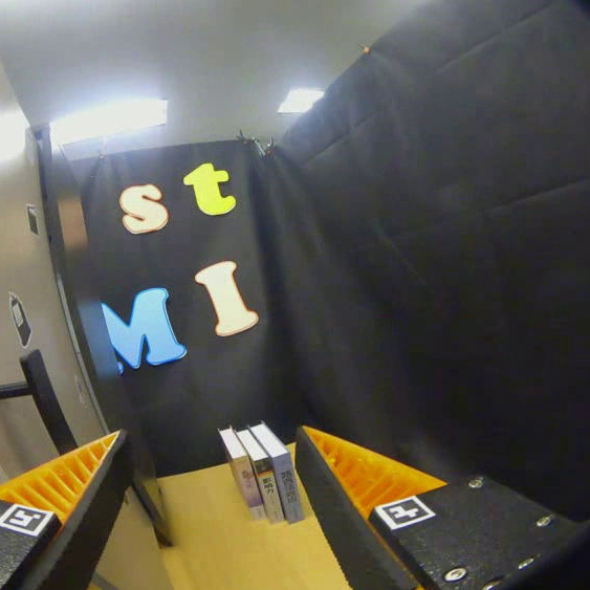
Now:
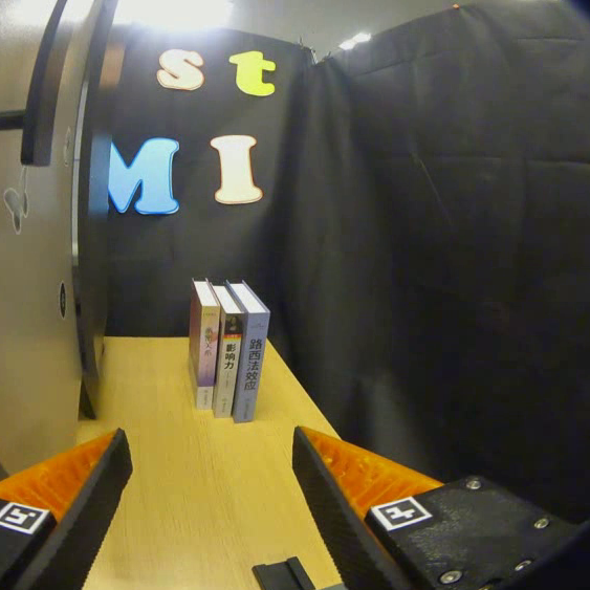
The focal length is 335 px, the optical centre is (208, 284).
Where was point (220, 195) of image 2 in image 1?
[220, 328]
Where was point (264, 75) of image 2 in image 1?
[221, 189]
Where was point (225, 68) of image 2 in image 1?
[183, 192]
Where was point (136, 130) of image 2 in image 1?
[122, 286]
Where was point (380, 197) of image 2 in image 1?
[364, 286]
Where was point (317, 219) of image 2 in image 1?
[314, 321]
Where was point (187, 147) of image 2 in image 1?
[175, 290]
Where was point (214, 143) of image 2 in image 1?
[198, 278]
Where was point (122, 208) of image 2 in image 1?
[134, 364]
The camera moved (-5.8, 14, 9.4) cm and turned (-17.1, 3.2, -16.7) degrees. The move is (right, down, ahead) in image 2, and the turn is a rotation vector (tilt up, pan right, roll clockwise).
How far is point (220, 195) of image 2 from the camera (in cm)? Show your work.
Same point in image 1: (220, 328)
Lens distortion: too large to triangulate
Depth by eye ≈ 104.2 cm
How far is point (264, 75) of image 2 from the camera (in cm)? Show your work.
Same point in image 1: (221, 189)
Lens distortion: too large to triangulate
Depth by eye ≈ 106.9 cm
